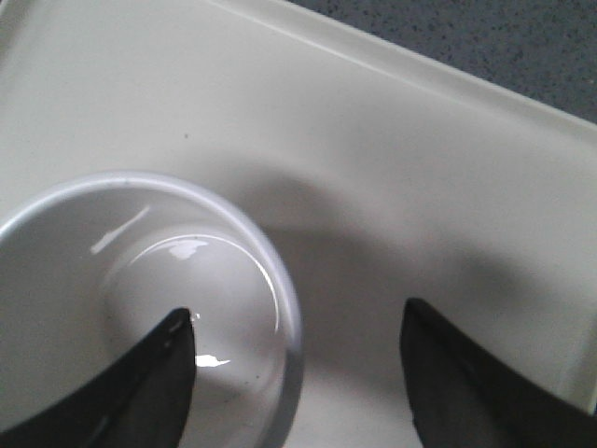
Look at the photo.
Input: Work out how far the point at column 300, row 193 is from the camera's viewpoint. [inches] Roughly is fine.
Output: 8 inches.
Input: Measure the point at column 94, row 102 to the point at column 48, row 277, straight line. [inches] Roughly is fine.
Output: 4 inches.
Input: Check which of the point at column 146, row 428 and the point at column 268, row 434 is farther from the camera.
Output: The point at column 268, row 434.
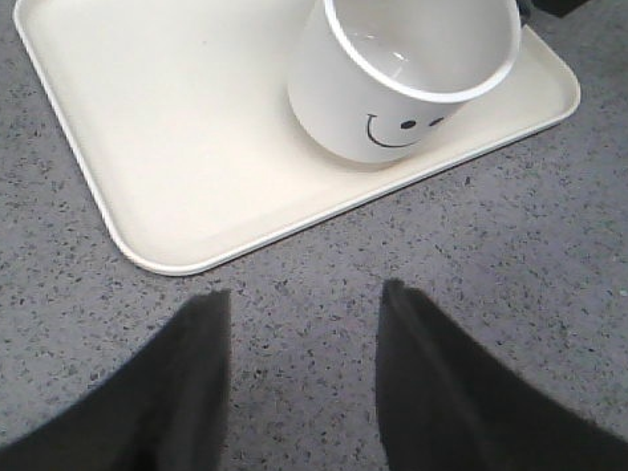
Input: Work out how far the point at column 317, row 102 is from the camera's viewpoint. [inches] Roughly is fine.
Output: 12 inches.
Input: Measure the point at column 511, row 441 to the point at column 483, row 235, straight line. [inches] Roughly is fine.
Output: 12 inches.
Input: Check which of the point at column 515, row 451 and the point at column 489, row 63 is farther from the camera.
Output: The point at column 489, row 63.
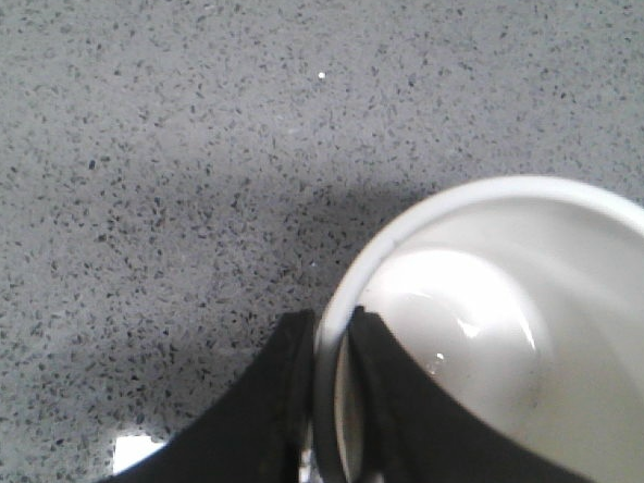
Input: Work out how far the point at column 628, row 425 is from the camera's viewpoint. [inches] Roughly is fine.
Output: 6 inches.
Input: Measure the point at column 420, row 193 to the point at column 628, row 425, straight line. [inches] Roughly is fine.
Output: 4 inches.
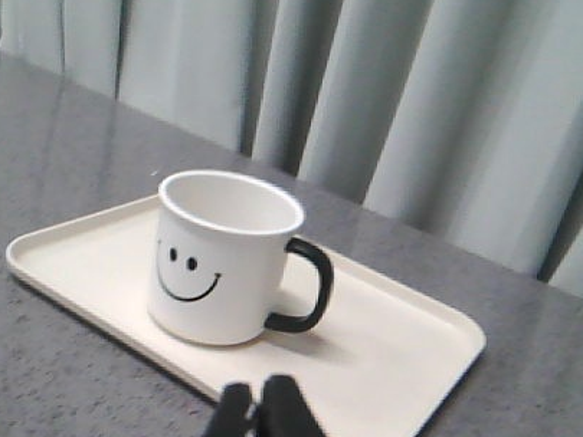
Input: Work out how far the point at column 102, row 226 is from the camera's viewpoint. [inches] Roughly is fine.
Output: 22 inches.
Input: Measure the point at column 366, row 282 to the point at column 337, row 92, straight line. [inches] Roughly is fine.
Output: 10 inches.
